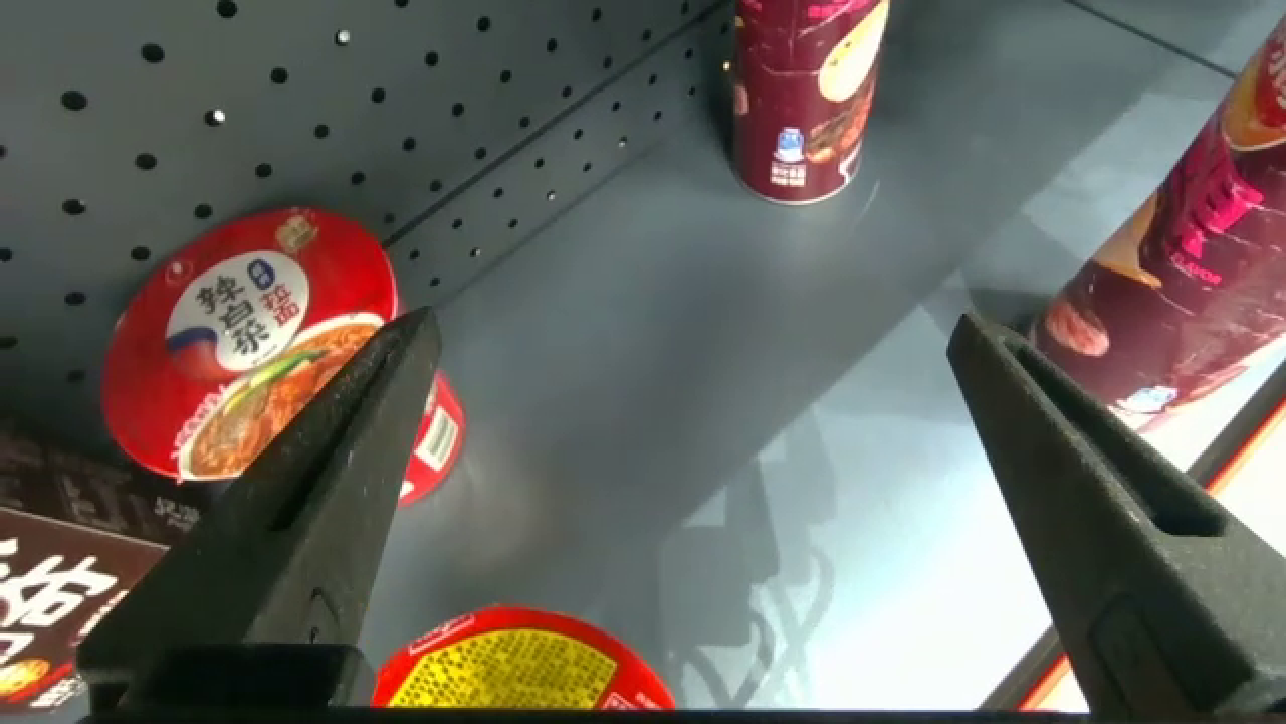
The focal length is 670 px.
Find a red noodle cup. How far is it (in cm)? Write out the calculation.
Position in the image: (248, 320)
Endpoints: (123, 449), (346, 220)
Size in the image = √((346 − 123)² + (449 − 220)²) = 320 px
True size ≈ 9.8 cm
Distance from the camera = focal length × true size ÷ size in the image = 670 × 9.8 ÷ 320 = 20.5 cm
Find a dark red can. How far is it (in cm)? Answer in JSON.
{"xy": [1162, 320], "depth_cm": 21.1}
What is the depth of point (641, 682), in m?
0.156
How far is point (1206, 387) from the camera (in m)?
0.227
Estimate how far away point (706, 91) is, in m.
0.364
